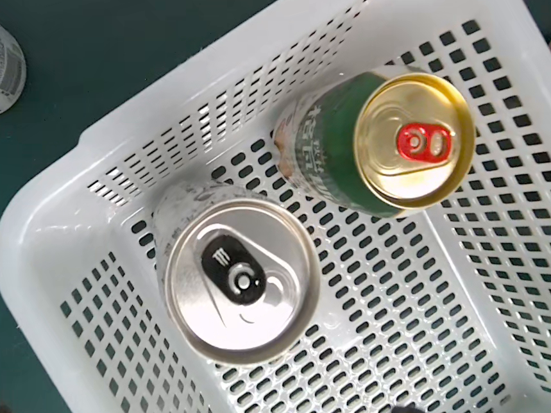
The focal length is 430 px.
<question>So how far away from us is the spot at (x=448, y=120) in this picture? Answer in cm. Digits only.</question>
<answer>19.8</answer>
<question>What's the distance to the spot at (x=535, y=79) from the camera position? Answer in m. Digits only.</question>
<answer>0.216</answer>
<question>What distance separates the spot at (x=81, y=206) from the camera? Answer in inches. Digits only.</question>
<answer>7.8</answer>
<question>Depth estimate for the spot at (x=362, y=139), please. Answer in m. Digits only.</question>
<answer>0.190</answer>
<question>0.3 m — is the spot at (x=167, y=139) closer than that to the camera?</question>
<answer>Yes.</answer>
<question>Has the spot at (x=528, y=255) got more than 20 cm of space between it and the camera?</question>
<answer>Yes.</answer>
